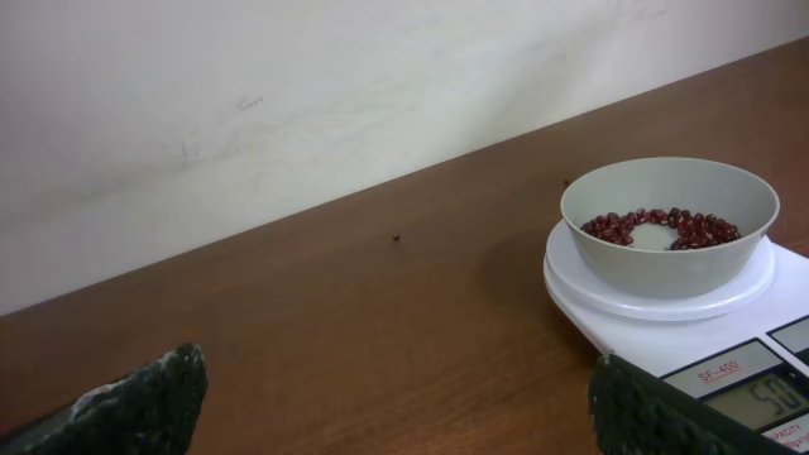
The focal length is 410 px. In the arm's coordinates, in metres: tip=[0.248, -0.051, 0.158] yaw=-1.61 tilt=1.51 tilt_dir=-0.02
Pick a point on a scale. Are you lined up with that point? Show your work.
Scale: at (721, 341)
Going straight down, the gripper lands: below the picture
Gap right in the picture ~ 0.150 m
Gap up in the picture ~ 0.109 m
Picture right, in the arm's axes = (cos(yaw), sin(yaw)) = (cos(-1.61), sin(-1.61)) = (-0.039, -0.999)
Picture up, in the arm's axes = (-sin(yaw), cos(yaw)) = (0.999, -0.039)
Move = gap right * picture right + gap up * picture up = 0.150 * (-0.039, -0.999) + 0.109 * (0.999, -0.039) = (0.103, -0.154) m
Target = tip + move = (0.248, -0.051) + (0.103, -0.154) = (0.351, -0.205) m
Distance to move = sqrt(0.103**2 + (-0.154)**2) = 0.185 m
Lined up (within 0.02 m)? 0.185 >= 0.02, so no
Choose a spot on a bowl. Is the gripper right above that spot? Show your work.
Bowl: at (698, 185)
Going straight down, the gripper lands: below the picture
Gap right in the picture ~ 0.191 m
Gap up in the picture ~ 0.207 m
Picture right, in the arm's axes = (cos(yaw), sin(yaw)) = (cos(-1.61), sin(-1.61)) = (-0.039, -0.999)
Picture up, in the arm's axes = (-sin(yaw), cos(yaw)) = (0.999, -0.039)
Move = gap right * picture right + gap up * picture up = 0.191 * (-0.039, -0.999) + 0.207 * (0.999, -0.039) = (0.199, -0.199) m
Target = tip + move = (0.248, -0.051) + (0.199, -0.199) = (0.447, -0.250) m
Distance to move = sqrt(0.199**2 + (-0.199)**2) = 0.281 m
Lined up (within 0.02 m)? 0.281 >= 0.02, so no
